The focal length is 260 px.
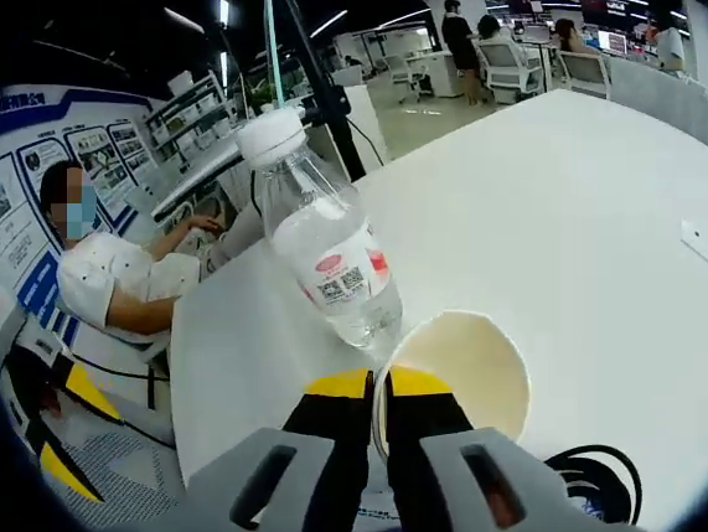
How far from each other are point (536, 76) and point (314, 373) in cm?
313.7

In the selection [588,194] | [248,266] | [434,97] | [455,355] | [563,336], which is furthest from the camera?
[434,97]

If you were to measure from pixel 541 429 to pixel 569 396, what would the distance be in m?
0.030

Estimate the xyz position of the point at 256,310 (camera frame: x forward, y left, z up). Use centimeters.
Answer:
(27.8, 11.0, -5.1)

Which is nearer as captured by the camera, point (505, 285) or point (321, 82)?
point (505, 285)

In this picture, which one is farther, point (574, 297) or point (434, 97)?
point (434, 97)

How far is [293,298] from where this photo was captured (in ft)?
0.892

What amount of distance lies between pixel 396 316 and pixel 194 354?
0.249 m

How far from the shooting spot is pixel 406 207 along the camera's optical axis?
0.314m

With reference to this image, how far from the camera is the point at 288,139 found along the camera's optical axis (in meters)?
0.100

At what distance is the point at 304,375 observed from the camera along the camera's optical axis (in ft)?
0.664

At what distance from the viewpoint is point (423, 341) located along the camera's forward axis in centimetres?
11.2

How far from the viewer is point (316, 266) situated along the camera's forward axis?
12.6 centimetres

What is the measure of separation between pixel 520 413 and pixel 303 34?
51.5cm

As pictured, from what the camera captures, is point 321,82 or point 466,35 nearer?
point 321,82

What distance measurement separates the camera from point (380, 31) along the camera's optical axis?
3.319 metres

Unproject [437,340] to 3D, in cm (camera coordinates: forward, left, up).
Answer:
(11.2, -3.7, -3.4)

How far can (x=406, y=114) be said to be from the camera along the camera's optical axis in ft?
10.059

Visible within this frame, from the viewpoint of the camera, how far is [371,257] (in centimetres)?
13.9

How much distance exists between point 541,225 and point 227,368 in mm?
354

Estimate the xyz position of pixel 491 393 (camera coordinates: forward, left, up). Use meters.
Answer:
(0.101, -0.064, -0.062)

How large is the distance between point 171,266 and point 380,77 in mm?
4488

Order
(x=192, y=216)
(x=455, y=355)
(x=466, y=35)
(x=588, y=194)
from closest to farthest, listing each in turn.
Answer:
(x=455, y=355) < (x=588, y=194) < (x=192, y=216) < (x=466, y=35)
